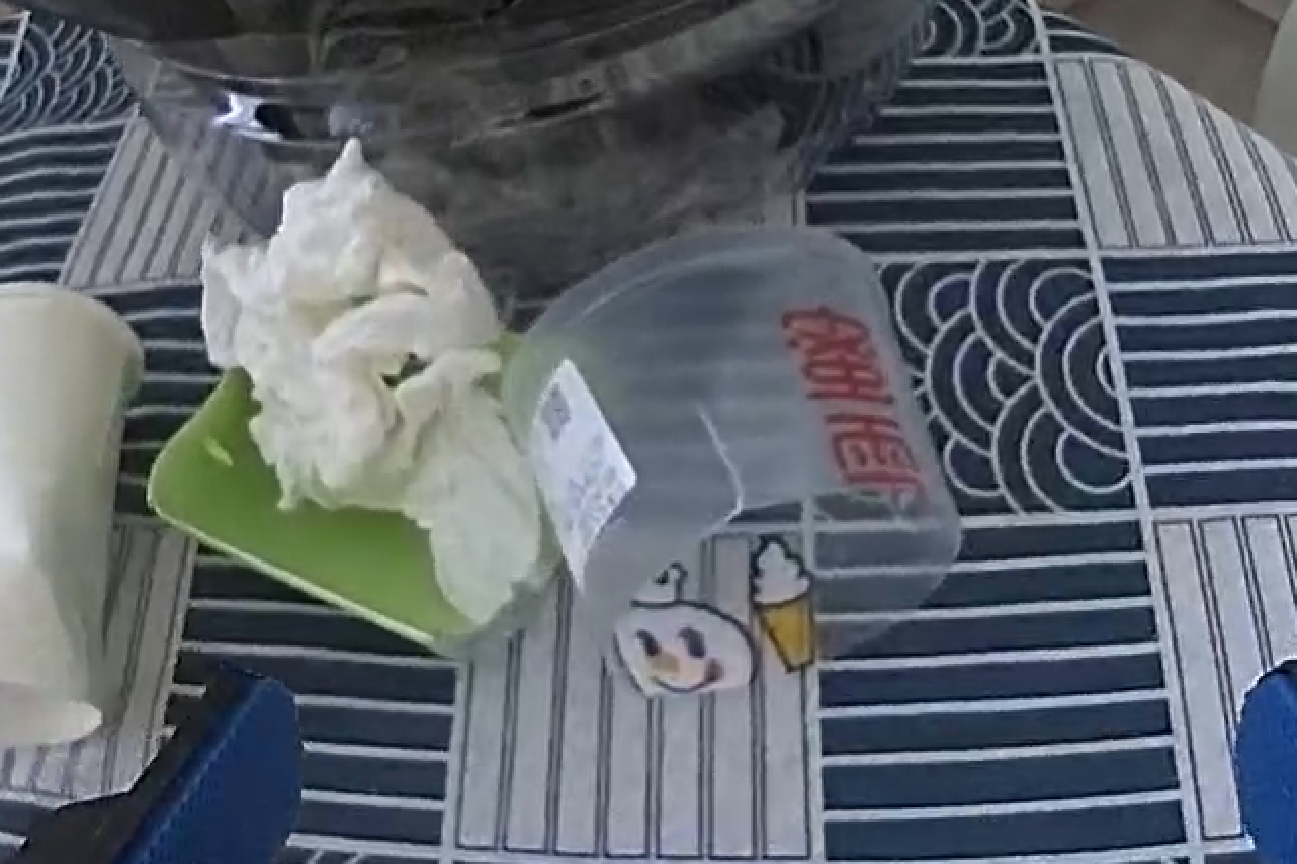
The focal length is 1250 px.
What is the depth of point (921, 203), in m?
0.321
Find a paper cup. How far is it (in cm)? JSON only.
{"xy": [9, 385], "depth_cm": 23.2}
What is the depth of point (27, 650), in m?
0.214
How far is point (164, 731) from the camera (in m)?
0.248
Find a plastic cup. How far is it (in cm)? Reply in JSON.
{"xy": [729, 375], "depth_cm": 20.4}
